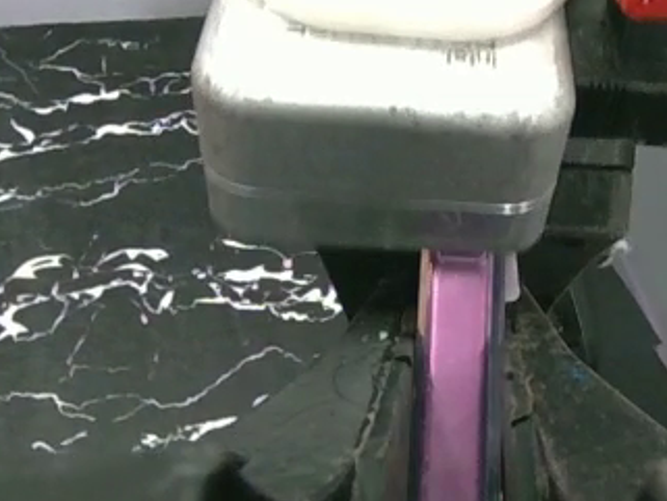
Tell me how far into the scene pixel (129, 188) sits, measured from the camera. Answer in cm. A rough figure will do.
56 centimetres

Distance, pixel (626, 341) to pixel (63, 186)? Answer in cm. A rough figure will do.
35 centimetres

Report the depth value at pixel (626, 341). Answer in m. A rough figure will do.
0.53 metres

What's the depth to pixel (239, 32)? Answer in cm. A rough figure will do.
10 centimetres

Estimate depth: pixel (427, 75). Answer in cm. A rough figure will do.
9 centimetres

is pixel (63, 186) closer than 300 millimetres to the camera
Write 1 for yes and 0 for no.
0

